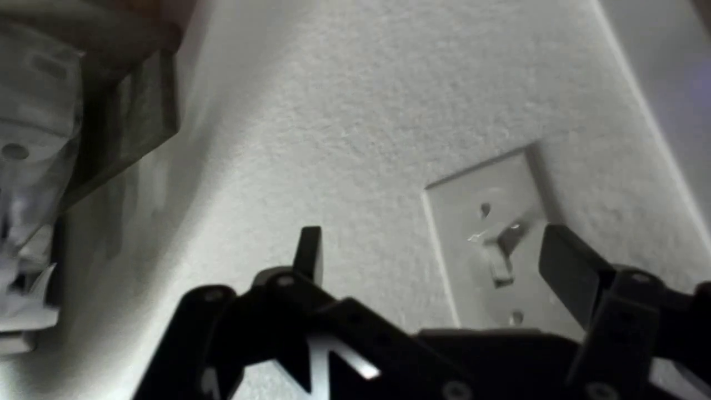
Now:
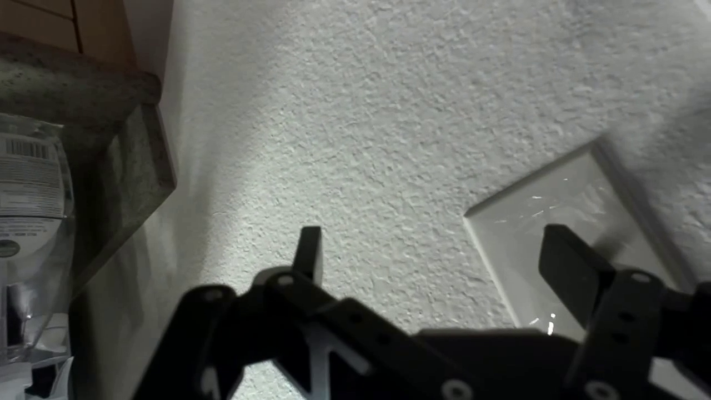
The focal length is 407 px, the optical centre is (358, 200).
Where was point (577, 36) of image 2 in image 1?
[533, 64]
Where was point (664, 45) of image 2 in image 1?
[590, 84]
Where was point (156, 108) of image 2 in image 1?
[173, 56]
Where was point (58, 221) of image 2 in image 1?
[65, 139]
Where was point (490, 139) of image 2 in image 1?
[455, 132]
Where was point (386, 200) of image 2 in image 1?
[364, 168]
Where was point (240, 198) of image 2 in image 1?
[238, 149]
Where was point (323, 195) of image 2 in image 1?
[312, 157]
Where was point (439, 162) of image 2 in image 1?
[413, 144]
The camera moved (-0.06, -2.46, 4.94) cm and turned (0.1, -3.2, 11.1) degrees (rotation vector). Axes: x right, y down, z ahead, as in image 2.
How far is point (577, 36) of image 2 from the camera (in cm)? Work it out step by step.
Same point in image 1: (533, 64)
Lens distortion: small
With the camera's turn undone = (533, 64) rotated by (-0.1, 3.2, -11.1) degrees = (530, 27)
Disparity in x = 530 − 577 = -47 px
Pixels from centre = 530 − 358 = 172 px
Depth = (focal length × move right − pixels from centre × move ahead) ÷ disparity = (407 × (-0.06) − 172 × 4.94) ÷ (-47) = (-24.42 − 849.68) ÷ (-47) = -874.1 ÷ (-47) = 18.6 cm
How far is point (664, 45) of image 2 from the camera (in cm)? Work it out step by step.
Same point in image 1: (590, 84)
Lens distortion: small
With the camera's turn undone = (590, 84) rotated by (-0.1, 3.2, -11.1) degrees = (593, 35)
Disparity in x = 593 − 664 = -71 px
Pixels from centre = 593 − 358 = 235 px
Depth = (focal length × move right − pixels from centre × move ahead) ÷ disparity = (407 × (-0.06) − 235 × 4.94) ÷ (-71) = (-24.42 − 1160.9) ÷ (-71) = -1185.32 ÷ (-71) = 16.7 cm
